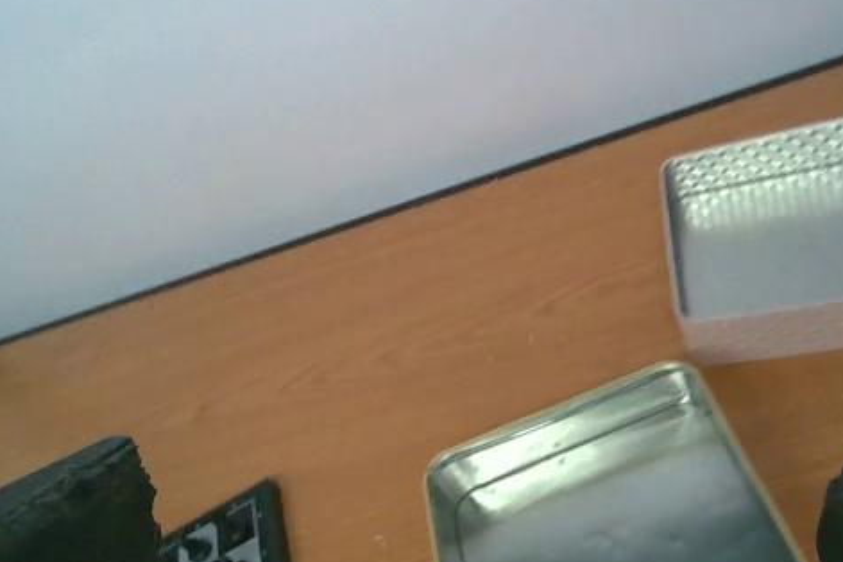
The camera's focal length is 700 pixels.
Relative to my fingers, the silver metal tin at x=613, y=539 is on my right.
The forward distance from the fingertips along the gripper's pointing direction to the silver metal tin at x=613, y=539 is 22.1cm.
